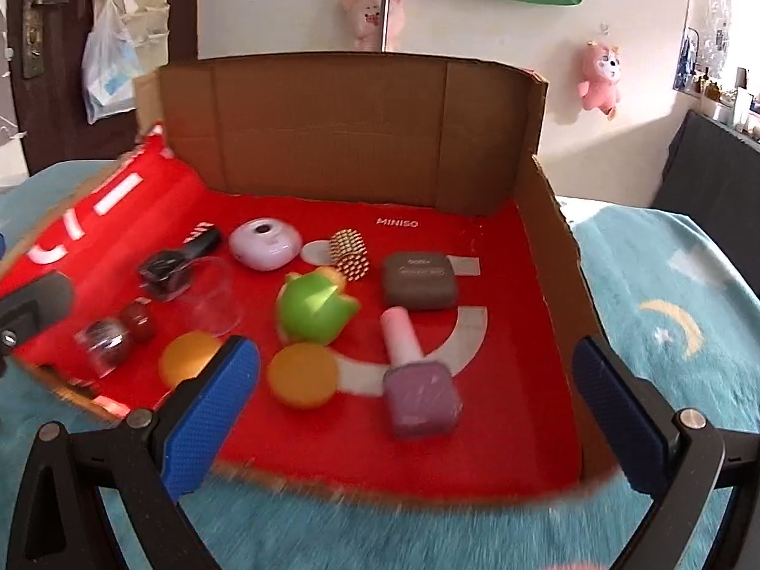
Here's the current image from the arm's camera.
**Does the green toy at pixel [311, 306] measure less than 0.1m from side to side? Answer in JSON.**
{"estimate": true}

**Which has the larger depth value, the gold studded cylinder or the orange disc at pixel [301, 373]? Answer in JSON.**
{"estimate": "gold studded cylinder"}

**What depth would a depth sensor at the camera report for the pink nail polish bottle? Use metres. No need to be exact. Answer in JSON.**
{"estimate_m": 0.17}

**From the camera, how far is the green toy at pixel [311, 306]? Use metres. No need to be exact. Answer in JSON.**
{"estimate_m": 0.19}

